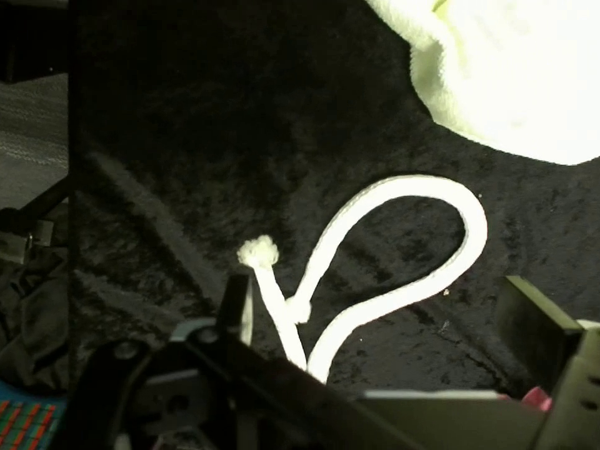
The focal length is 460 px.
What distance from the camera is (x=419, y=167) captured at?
299 mm

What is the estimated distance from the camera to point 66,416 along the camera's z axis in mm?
86

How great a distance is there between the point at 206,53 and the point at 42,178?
111.7cm

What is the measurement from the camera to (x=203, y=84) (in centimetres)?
26.5

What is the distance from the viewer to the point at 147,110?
0.27m

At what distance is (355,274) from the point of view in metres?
0.33

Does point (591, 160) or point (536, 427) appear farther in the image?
point (591, 160)

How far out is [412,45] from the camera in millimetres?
262

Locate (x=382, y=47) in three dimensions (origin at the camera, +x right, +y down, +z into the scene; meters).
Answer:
(0.048, -0.103, 0.267)

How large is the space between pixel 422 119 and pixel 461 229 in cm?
8.4

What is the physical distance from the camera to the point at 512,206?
316 millimetres

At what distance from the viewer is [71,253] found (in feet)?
0.99

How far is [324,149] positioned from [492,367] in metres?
0.22

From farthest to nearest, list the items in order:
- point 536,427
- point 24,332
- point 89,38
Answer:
point 24,332 → point 89,38 → point 536,427

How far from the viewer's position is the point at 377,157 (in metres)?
0.29

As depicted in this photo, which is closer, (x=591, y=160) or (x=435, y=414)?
(x=435, y=414)

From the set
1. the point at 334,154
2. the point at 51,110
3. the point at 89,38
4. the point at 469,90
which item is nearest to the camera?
the point at 469,90

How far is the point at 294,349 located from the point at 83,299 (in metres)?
0.15

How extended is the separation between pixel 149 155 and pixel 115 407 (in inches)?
8.42

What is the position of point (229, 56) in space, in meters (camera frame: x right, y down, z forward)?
(-0.041, -0.096, 0.261)

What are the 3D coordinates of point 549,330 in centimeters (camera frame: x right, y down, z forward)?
(7.0, 3.0, 13.0)

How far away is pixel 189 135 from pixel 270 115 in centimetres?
5.0

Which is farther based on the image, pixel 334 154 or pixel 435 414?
pixel 334 154
